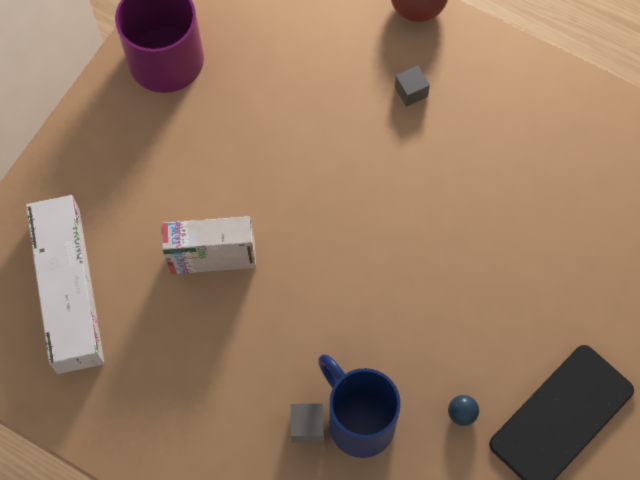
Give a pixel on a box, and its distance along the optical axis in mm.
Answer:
[64, 285], 1221 mm

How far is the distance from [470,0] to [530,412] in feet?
3.77

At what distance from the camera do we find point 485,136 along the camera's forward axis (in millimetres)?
1326

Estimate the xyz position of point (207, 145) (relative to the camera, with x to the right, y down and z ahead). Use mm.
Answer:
(-123, -103, 1324)

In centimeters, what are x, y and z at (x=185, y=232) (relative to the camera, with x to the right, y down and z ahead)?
(-13.4, -0.7, 120.7)

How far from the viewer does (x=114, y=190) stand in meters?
1.30

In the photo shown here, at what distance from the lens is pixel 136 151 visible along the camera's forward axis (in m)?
1.32

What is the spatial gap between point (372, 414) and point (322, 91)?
370 millimetres

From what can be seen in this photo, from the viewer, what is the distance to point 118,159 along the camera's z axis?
1.32 meters

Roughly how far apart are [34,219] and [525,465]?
0.56 meters

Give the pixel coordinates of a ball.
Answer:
[463,410]

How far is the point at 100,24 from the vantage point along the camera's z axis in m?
2.17

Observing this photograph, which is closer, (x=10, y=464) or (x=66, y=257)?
(x=66, y=257)

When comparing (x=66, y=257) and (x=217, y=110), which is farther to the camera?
(x=217, y=110)

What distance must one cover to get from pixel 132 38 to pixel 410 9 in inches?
12.26

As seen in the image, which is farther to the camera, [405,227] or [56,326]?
[405,227]

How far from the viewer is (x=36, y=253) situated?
4.049 feet

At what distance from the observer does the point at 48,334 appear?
1203mm

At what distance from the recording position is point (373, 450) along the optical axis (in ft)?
3.84
